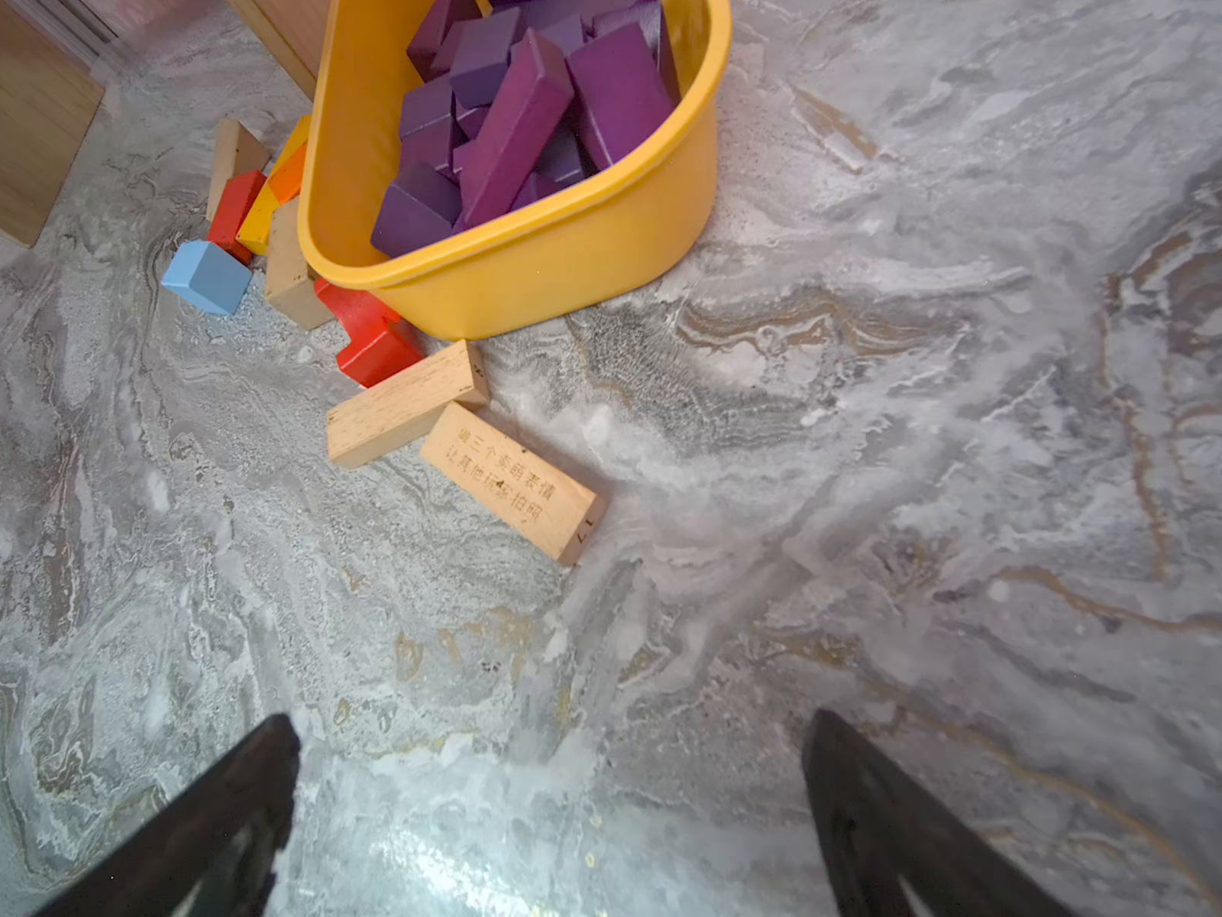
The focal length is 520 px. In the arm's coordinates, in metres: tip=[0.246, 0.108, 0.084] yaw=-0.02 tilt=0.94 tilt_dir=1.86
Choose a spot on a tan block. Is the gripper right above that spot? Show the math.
Tan block: pixel (538, 501)
Spot straight below the gripper: (636, 725)
Gap right in the image ~ -0.026 m
Gap up in the image ~ 0.064 m
Image right, in the arm's axes = (cos(yaw), sin(yaw)) = (cos(-0.02), sin(-0.02)) = (1.000, -0.020)
Image up, in the arm's axes = (-sin(yaw), cos(yaw)) = (0.020, 1.000)
Move = gap right * image right + gap up * image up = -0.026 * (1.000, -0.020) + 0.064 * (0.020, 1.000) = (-0.025, 0.065) m
Goal = tip + move = (0.246, 0.108) + (-0.025, 0.065) = (0.221, 0.173) m
Distance to move = sqrt((-0.025)**2 + 0.065**2) = 0.070 m
Lined up (within 0.02 m)? 0.070 >= 0.02, so no
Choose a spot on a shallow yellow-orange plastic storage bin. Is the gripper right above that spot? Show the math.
Shallow yellow-orange plastic storage bin: pixel (599, 237)
Spot straight below the gripper: (636, 725)
Gap right in the image ~ 0.007 m (measured parallel to the ground, though from here the point appears left of the landing spot)
Gap up in the image ~ 0.135 m
Image right, in the arm's axes = (cos(yaw), sin(yaw)) = (cos(-0.02), sin(-0.02)) = (1.000, -0.020)
Image up, in the arm's axes = (-sin(yaw), cos(yaw)) = (0.020, 1.000)
Move = gap right * image right + gap up * image up = 0.007 * (1.000, -0.020) + 0.135 * (0.020, 1.000) = (0.010, 0.135) m
Goal = tip + move = (0.246, 0.108) + (0.010, 0.135) = (0.256, 0.243) m
Distance to move = sqrt(0.010**2 + 0.135**2) = 0.135 m
Lined up (within 0.02 m)? 0.135 >= 0.02, so no
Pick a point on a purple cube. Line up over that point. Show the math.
Purple cube: pixel (421, 199)
Spot straight below the gripper: (636, 725)
Gap right in the image ~ -0.068 m
Gap up in the image ~ 0.184 m
Image right, in the arm's axes = (cos(yaw), sin(yaw)) = (cos(-0.02), sin(-0.02)) = (1.000, -0.020)
Image up, in the arm's axes = (-sin(yaw), cos(yaw)) = (0.020, 1.000)
Move = gap right * image right + gap up * image up = -0.068 * (1.000, -0.020) + 0.184 * (0.020, 1.000) = (-0.064, 0.185) m
Goal = tip + move = (0.246, 0.108) + (-0.064, 0.185) = (0.182, 0.293) m
Distance to move = sqrt((-0.064)**2 + 0.185**2) = 0.196 m
Lined up already (within 0.02 m)? 0.196 >= 0.02, so no
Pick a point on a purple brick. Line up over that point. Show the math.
Purple brick: pixel (625, 106)
Spot straight below the gripper: (636, 725)
Gap right in the image ~ 0.019 m (measured parallel to the ground, though from here the point appears left of the landing spot)
Gap up in the image ~ 0.187 m
Image right, in the arm's axes = (cos(yaw), sin(yaw)) = (cos(-0.02), sin(-0.02)) = (1.000, -0.020)
Image up, in the arm's axes = (-sin(yaw), cos(yaw)) = (0.020, 1.000)
Move = gap right * image right + gap up * image up = 0.019 * (1.000, -0.020) + 0.187 * (0.020, 1.000) = (0.023, 0.187) m
Goal = tip + move = (0.246, 0.108) + (0.023, 0.187) = (0.269, 0.295) m
Distance to move = sqrt(0.023**2 + 0.187**2) = 0.188 m
Lined up already (within 0.02 m)? 0.188 >= 0.02, so no
